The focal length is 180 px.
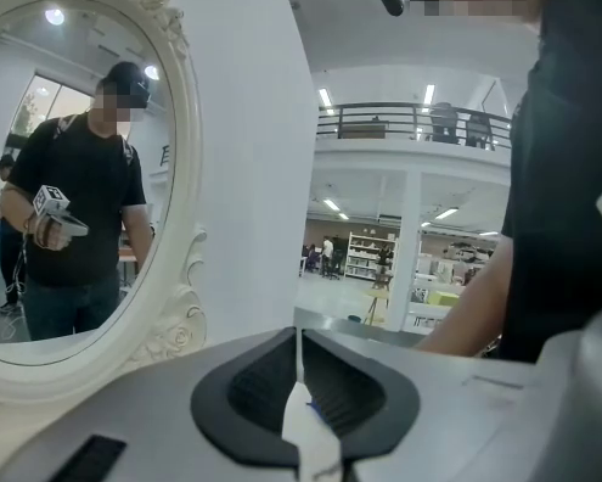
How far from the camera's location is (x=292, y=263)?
0.943 m

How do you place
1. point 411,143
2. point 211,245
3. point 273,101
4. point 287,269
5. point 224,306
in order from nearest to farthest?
point 211,245 < point 224,306 < point 273,101 < point 287,269 < point 411,143

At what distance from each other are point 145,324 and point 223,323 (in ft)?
0.761

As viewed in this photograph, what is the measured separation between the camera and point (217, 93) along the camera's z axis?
1.069ft

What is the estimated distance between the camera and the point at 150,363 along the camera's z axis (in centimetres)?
26.0

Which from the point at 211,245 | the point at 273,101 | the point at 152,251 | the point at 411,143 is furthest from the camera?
the point at 411,143

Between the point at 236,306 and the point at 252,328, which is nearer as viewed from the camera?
the point at 236,306

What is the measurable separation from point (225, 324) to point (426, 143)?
3.184 meters

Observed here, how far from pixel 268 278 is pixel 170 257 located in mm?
423

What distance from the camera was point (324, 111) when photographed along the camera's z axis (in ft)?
10.044

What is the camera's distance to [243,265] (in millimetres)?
535

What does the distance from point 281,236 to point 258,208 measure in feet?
0.742

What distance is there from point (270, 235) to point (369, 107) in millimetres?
3411

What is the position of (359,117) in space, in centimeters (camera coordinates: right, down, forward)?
(105.0, -219.3, 282.6)

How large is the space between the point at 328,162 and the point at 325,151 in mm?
192

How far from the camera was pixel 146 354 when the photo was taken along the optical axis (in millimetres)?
255

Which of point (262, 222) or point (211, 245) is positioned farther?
point (262, 222)

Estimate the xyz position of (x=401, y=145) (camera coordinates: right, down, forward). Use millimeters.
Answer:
(1505, -1413, 2356)

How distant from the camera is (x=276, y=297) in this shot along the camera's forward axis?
79.8 cm

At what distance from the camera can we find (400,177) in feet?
8.854

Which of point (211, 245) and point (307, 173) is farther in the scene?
point (307, 173)

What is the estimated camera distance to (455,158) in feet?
6.887

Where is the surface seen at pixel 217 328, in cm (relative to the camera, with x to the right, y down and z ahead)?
(-22.5, 23.6, 44.2)
